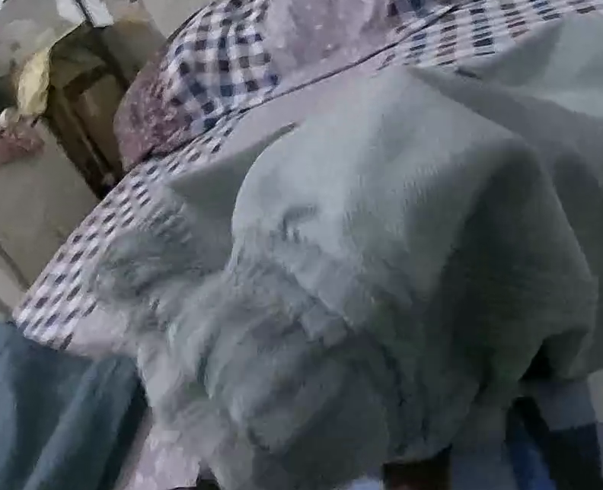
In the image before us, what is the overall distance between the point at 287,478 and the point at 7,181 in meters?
1.210

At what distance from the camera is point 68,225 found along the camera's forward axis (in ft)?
3.788

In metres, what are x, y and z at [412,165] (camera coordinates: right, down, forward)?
(0.021, -0.016, 0.088)

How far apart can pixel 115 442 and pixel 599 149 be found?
26.1 cm

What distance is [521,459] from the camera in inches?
3.48

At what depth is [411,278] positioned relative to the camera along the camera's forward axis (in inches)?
3.41

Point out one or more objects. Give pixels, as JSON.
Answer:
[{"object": "pale grey garment", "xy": [480, 233]}]

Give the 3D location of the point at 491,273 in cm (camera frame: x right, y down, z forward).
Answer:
(4.5, 0.7, 10.4)

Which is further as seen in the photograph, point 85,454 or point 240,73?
point 240,73

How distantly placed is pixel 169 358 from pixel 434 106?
7.7cm

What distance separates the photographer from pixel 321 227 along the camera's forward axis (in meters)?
0.092

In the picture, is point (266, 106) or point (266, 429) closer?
point (266, 429)

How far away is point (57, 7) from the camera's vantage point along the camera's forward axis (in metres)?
1.348

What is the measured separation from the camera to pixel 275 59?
79.5cm

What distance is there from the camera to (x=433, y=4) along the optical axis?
27.37 inches

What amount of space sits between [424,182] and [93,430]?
0.226 meters

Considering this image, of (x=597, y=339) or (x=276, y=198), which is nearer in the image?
(x=276, y=198)

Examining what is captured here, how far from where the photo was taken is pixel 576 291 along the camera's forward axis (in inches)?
3.96
